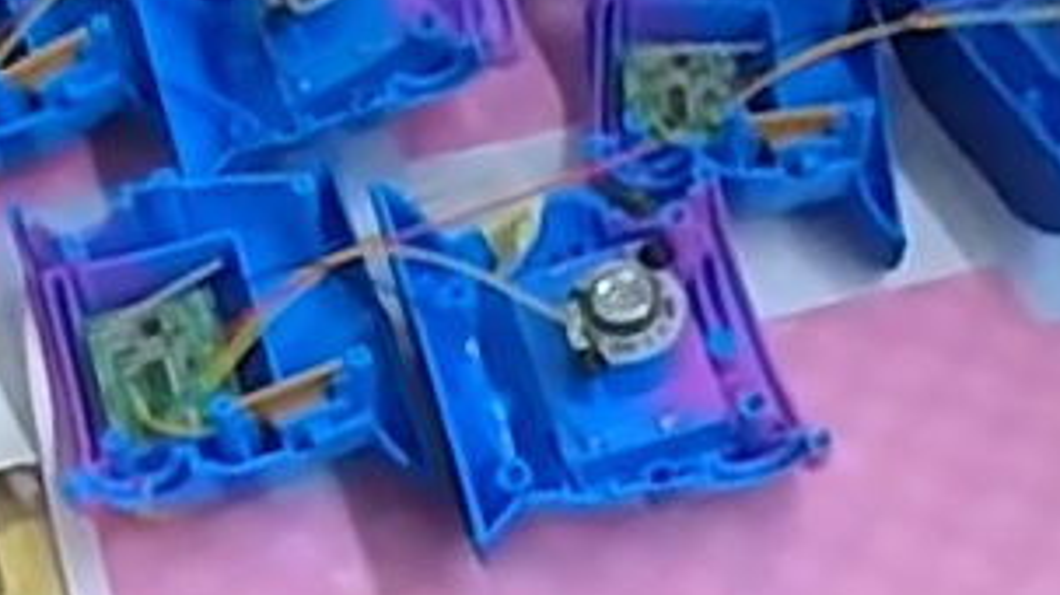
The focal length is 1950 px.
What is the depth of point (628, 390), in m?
0.423
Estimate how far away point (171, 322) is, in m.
0.424
